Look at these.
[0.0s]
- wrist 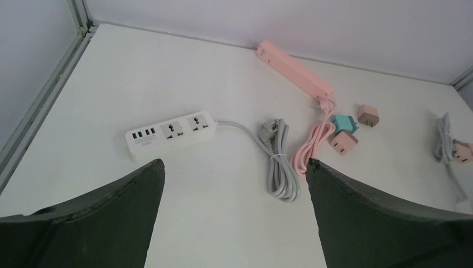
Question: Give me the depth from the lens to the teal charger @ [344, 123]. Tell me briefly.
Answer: Close to 54.1 cm.

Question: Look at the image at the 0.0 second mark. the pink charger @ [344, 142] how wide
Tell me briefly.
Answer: Just about 4.2 cm.

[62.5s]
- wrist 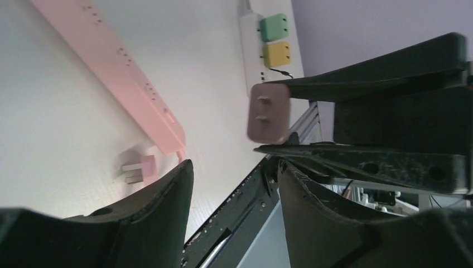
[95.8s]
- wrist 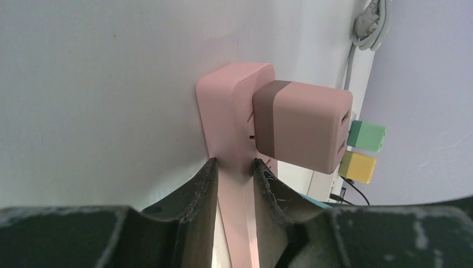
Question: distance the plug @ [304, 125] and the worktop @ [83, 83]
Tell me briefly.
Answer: approx 9.4 cm

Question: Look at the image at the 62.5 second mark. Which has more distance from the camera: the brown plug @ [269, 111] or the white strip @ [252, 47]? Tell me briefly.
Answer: That would be the white strip.

